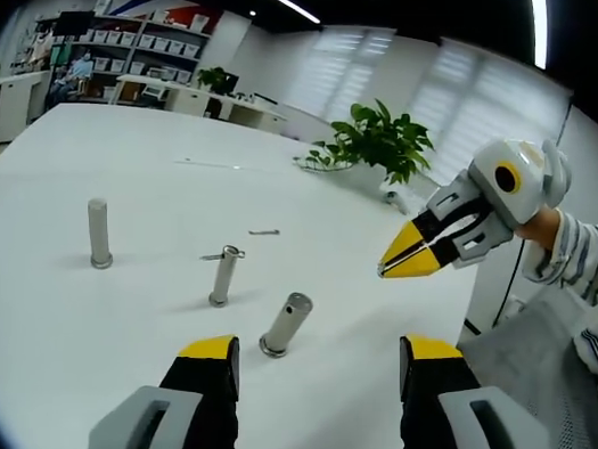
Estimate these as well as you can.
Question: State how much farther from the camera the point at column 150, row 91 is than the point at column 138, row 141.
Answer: approximately 106.4 inches

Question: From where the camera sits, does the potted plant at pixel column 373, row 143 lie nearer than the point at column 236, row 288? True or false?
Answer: false

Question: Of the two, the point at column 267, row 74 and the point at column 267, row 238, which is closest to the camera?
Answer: the point at column 267, row 238

